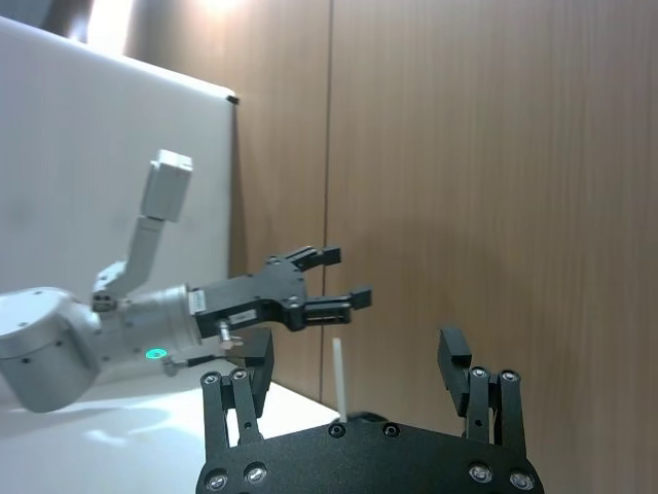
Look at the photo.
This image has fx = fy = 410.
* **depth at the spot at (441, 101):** 56.2 cm
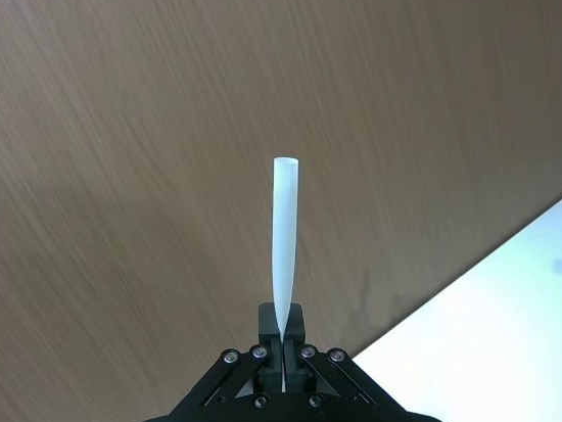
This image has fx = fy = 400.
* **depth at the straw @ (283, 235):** 15.9 cm
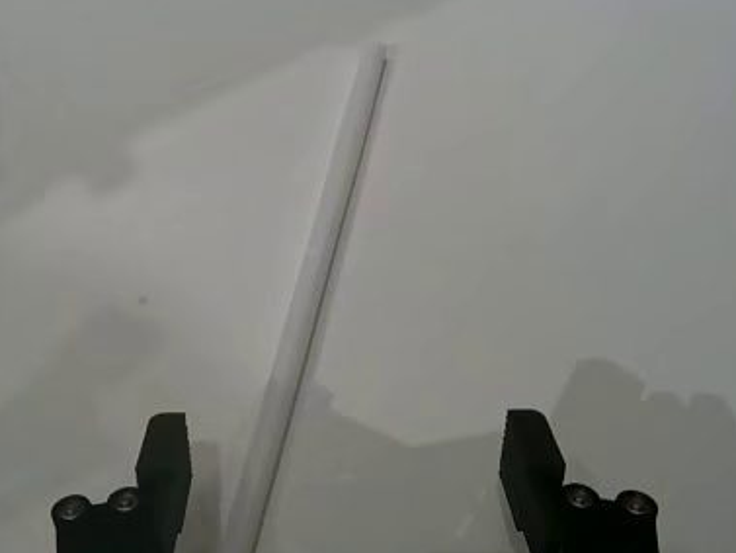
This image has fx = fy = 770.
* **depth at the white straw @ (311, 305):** 22.3 cm
